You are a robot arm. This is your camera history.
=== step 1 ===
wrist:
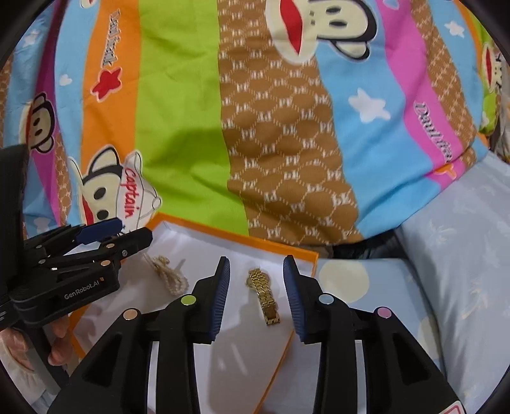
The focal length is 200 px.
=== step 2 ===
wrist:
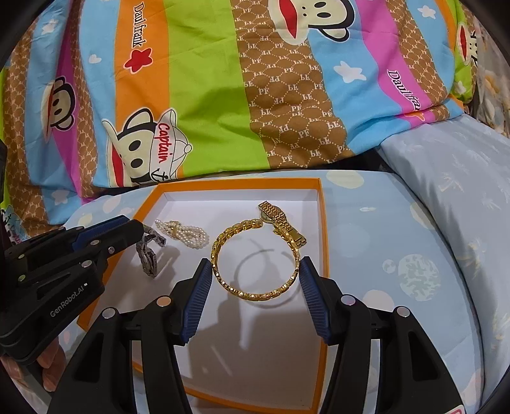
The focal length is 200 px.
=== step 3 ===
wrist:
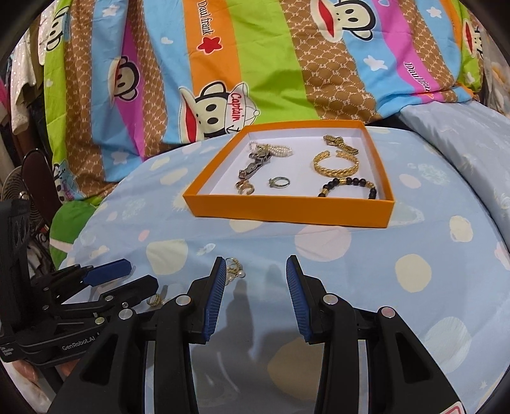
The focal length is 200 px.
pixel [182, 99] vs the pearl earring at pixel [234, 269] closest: The pearl earring at pixel [234, 269].
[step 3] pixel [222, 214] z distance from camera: 205 millimetres.
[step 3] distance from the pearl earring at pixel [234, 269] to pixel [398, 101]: 447 millimetres.
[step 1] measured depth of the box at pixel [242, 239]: 198 millimetres.
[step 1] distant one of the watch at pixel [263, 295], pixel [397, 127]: Pixel [397, 127].
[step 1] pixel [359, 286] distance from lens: 162 millimetres.
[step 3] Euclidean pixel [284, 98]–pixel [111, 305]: 492 millimetres.
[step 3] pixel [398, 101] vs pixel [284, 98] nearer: Pixel [398, 101].
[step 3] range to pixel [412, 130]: 274 millimetres.
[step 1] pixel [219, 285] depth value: 89 millimetres.
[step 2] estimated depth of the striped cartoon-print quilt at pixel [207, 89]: 291 millimetres.
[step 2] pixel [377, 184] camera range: 222 millimetres.
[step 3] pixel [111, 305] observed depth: 96 millimetres.
